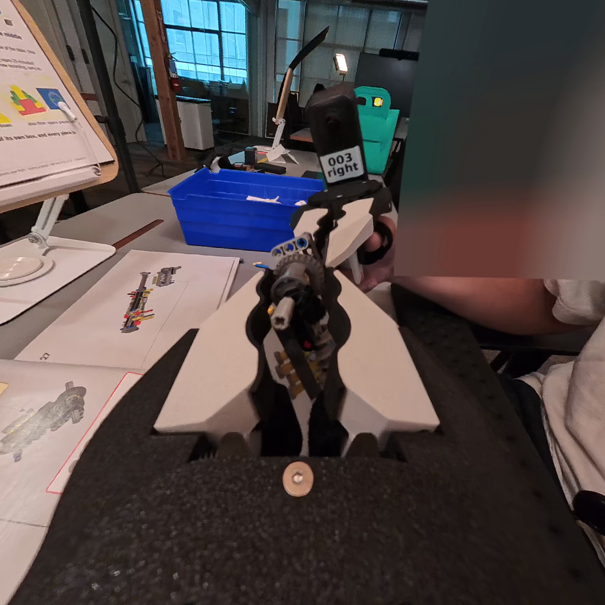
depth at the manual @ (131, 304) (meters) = 0.35
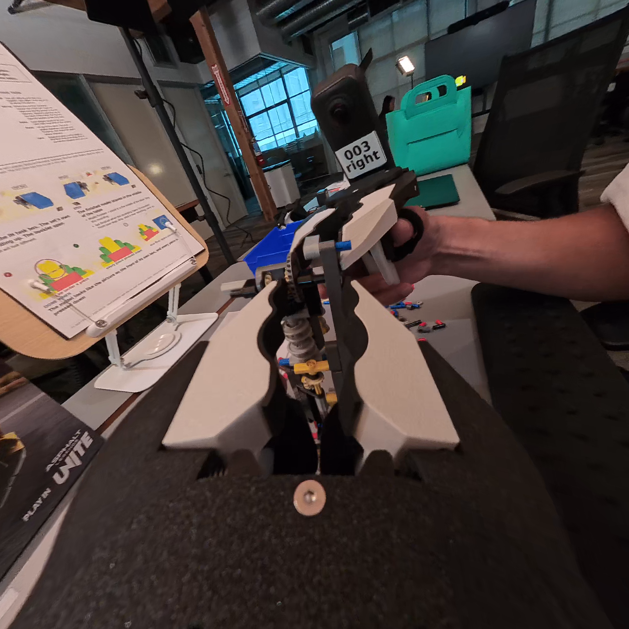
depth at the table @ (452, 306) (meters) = 0.39
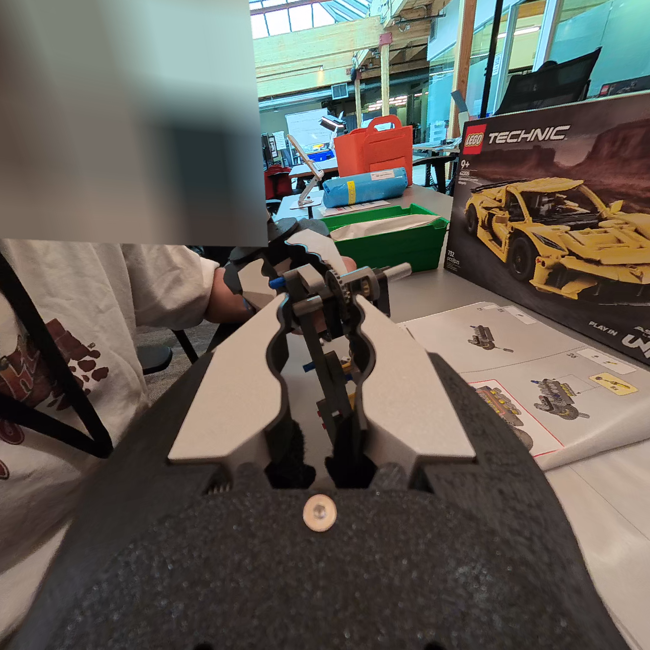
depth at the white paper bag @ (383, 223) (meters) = 0.54
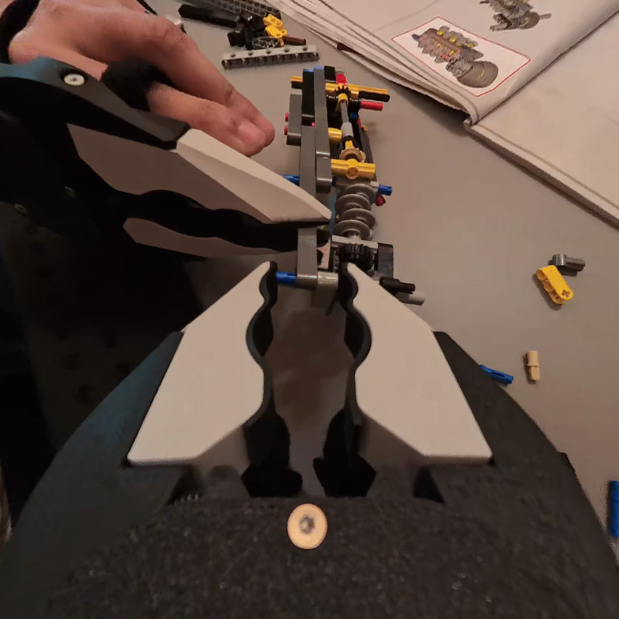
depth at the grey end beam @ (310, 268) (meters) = 0.13
